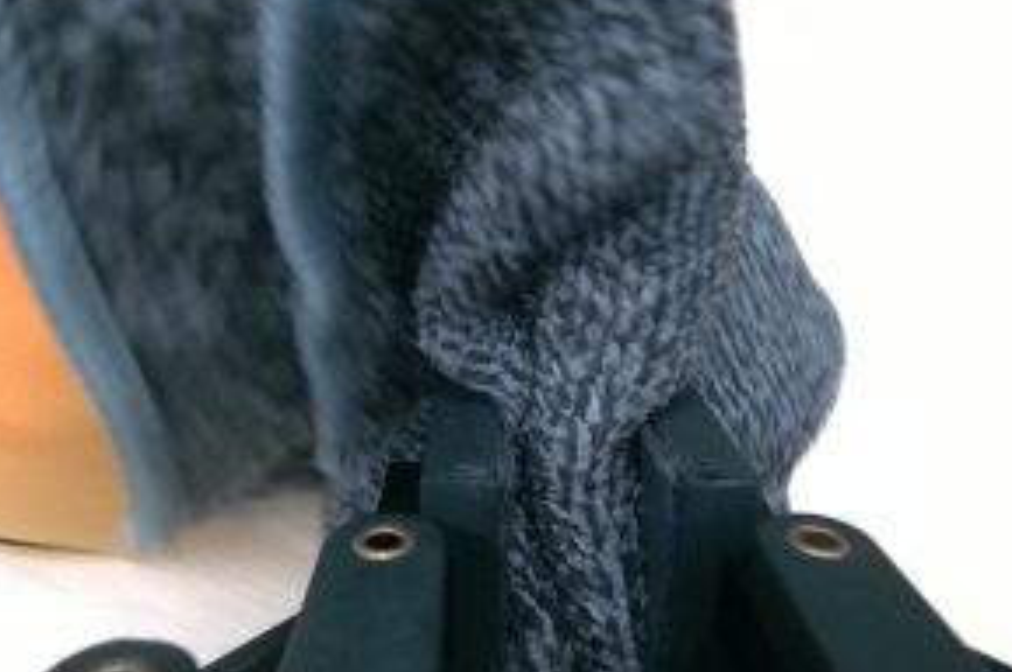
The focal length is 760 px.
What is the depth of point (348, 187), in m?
0.082
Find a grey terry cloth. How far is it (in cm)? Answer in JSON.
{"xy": [369, 166], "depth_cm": 8.1}
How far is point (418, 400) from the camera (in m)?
0.093
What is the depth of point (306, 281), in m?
0.085
